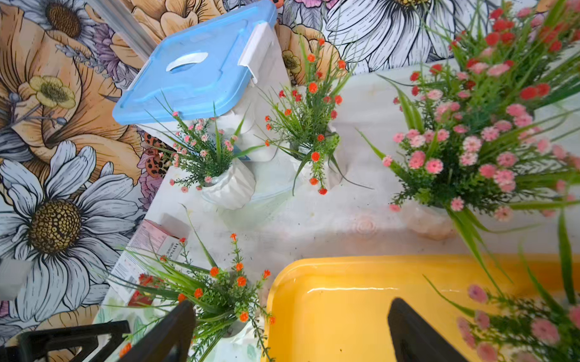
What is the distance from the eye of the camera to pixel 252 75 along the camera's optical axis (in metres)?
0.33

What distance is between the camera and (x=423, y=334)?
0.07 meters

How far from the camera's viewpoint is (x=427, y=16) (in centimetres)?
37.5

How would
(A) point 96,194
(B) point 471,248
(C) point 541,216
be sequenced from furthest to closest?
(A) point 96,194 → (C) point 541,216 → (B) point 471,248

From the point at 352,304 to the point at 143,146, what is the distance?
0.63 meters

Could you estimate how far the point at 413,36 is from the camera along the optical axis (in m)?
0.40

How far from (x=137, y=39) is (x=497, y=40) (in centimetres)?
70.5

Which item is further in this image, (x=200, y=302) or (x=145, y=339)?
(x=200, y=302)

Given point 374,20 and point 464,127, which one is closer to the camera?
point 464,127

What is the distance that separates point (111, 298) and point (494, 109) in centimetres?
67.6

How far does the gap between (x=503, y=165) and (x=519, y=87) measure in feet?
0.22

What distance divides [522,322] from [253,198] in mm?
374

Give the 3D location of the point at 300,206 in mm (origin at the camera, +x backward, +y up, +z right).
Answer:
(-380, -43, 19)

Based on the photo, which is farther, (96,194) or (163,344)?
(96,194)

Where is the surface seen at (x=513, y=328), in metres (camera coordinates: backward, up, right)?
(-0.131, -0.087, 0.140)

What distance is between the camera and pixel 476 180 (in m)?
0.17

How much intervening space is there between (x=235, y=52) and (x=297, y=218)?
10.69 inches

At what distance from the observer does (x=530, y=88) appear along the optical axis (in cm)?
16.7

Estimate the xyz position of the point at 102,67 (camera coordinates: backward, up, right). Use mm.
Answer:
(-501, 245, -435)

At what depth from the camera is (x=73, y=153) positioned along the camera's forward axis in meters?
0.46

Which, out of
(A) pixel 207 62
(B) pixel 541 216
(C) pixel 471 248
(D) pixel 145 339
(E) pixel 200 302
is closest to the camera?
(D) pixel 145 339

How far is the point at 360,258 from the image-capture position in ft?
0.81

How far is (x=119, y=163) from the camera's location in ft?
1.77
